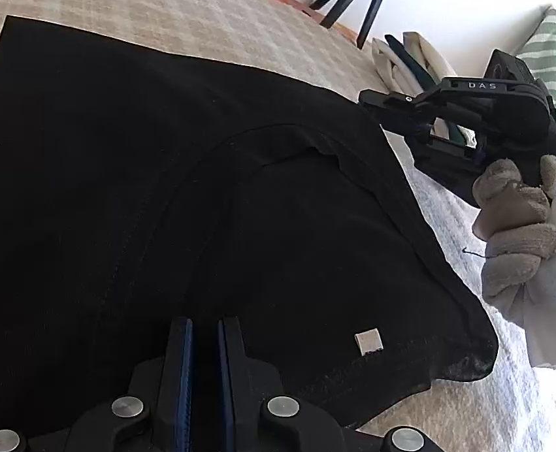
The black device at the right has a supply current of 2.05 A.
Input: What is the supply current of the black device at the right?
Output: 2.05 A
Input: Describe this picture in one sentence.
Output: A black garment lies spread out on light-coloured fabric, with black gripper jaws at the bottom edge and another black device beside a bunched greyish cloth on the right.
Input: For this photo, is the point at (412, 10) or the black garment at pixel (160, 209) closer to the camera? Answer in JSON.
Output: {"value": "black garment at pixel (160, 209)"}
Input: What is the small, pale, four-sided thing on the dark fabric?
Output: It looks like a small tag or patch on the black garment.
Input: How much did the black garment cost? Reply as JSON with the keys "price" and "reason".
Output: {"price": null, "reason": "The photo does not show what the garment cost."}
